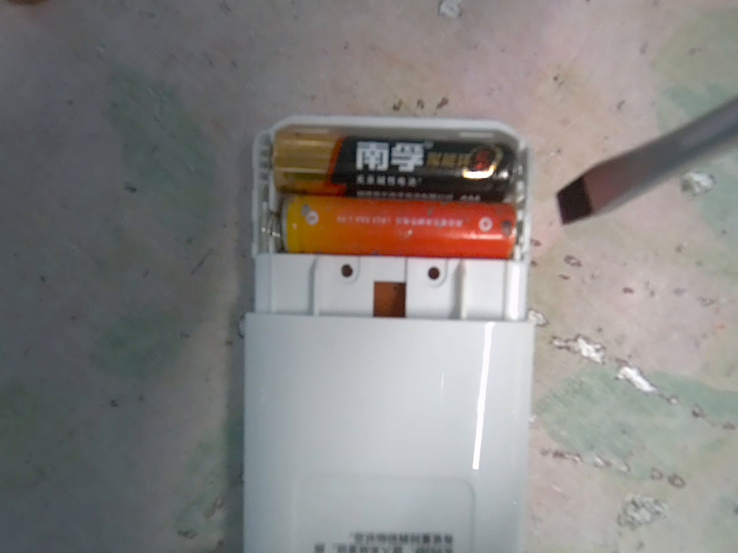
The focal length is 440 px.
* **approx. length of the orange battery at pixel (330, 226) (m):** 0.044
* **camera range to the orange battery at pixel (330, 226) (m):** 0.081
